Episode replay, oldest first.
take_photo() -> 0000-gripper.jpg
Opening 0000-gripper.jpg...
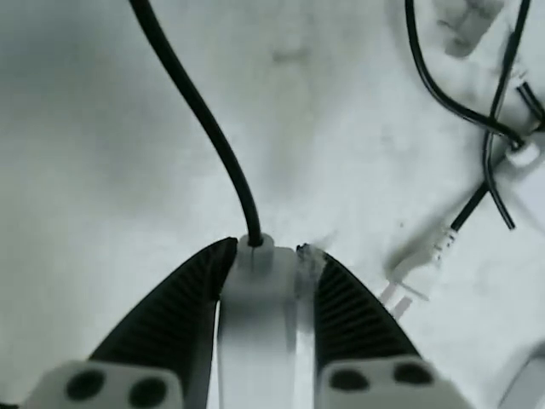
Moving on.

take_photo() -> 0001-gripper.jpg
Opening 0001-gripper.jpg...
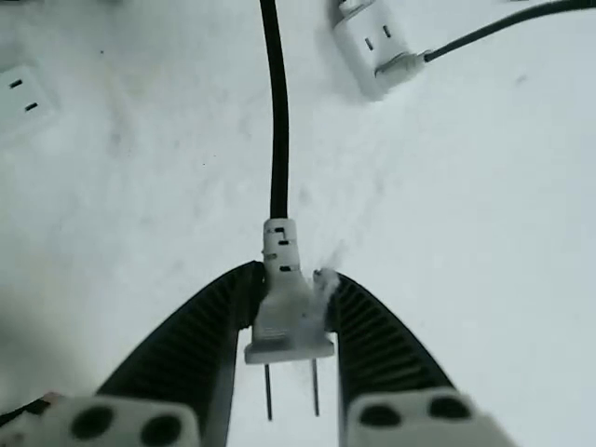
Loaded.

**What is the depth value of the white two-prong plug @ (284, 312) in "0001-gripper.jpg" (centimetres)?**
The distance between the lens and the white two-prong plug @ (284, 312) in "0001-gripper.jpg" is 12 centimeters.

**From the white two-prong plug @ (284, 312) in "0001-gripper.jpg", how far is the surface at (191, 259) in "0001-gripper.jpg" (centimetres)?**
The distance of the white two-prong plug @ (284, 312) in "0001-gripper.jpg" from the surface at (191, 259) in "0001-gripper.jpg" is about 15 centimeters.

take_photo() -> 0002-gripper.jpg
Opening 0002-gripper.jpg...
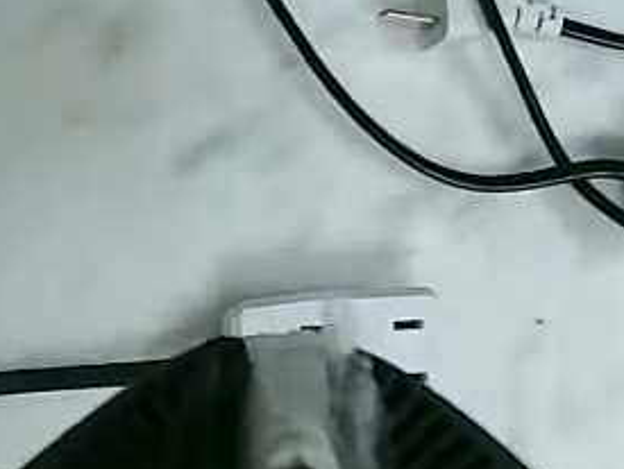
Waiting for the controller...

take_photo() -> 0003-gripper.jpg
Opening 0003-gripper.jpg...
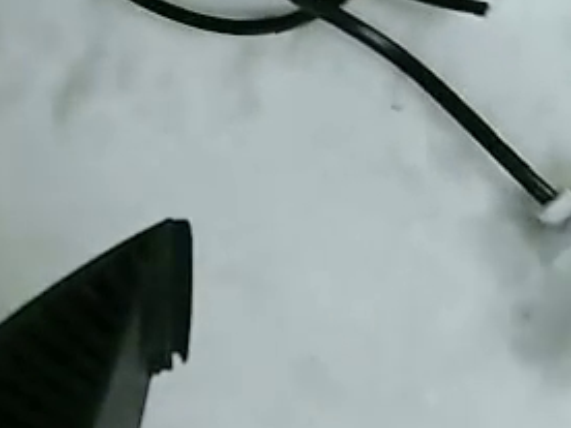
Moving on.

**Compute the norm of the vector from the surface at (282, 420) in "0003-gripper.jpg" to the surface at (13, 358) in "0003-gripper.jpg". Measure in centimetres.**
The surface at (282, 420) in "0003-gripper.jpg" and the surface at (13, 358) in "0003-gripper.jpg" are 19 centimeters apart.

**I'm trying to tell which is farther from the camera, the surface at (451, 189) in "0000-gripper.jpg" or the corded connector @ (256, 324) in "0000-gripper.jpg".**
Comparing how far the surface at (451, 189) in "0000-gripper.jpg" and the corded connector @ (256, 324) in "0000-gripper.jpg" are from the camera, the farther is the surface at (451, 189) in "0000-gripper.jpg".

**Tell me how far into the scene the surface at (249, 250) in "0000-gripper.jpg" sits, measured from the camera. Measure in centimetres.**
From where the picture was taken, the surface at (249, 250) in "0000-gripper.jpg" is about 12 centimeters away.

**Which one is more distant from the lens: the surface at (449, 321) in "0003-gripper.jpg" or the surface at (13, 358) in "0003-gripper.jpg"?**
Of the pair the surface at (449, 321) in "0003-gripper.jpg" and the surface at (13, 358) in "0003-gripper.jpg", the one farther out is the surface at (449, 321) in "0003-gripper.jpg".

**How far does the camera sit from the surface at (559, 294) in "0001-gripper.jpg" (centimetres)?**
The surface at (559, 294) in "0001-gripper.jpg" sits 31 centimeters from the camera.

